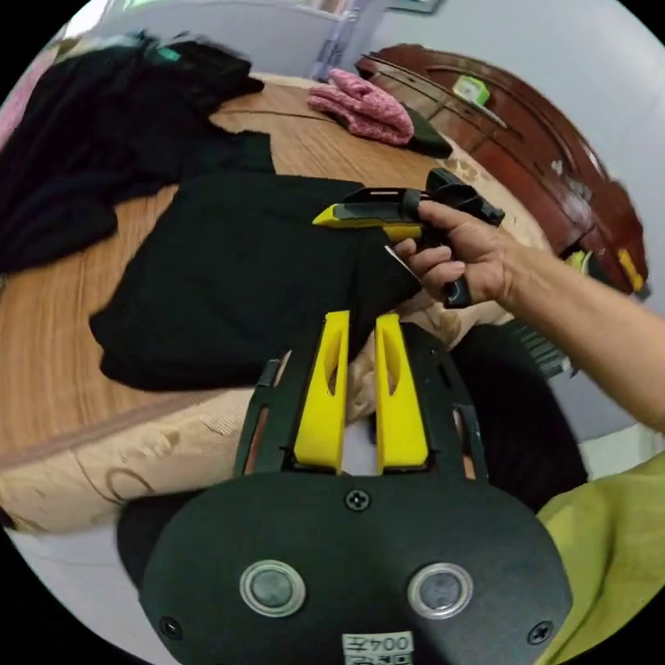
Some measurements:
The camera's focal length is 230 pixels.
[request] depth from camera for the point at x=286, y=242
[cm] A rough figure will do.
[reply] 26 cm.
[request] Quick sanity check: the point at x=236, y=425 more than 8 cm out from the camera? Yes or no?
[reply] Yes.
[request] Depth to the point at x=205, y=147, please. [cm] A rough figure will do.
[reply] 35 cm.
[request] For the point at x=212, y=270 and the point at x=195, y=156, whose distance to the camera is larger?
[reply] The point at x=195, y=156.
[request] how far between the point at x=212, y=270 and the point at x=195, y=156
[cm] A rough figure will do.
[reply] 32 cm.
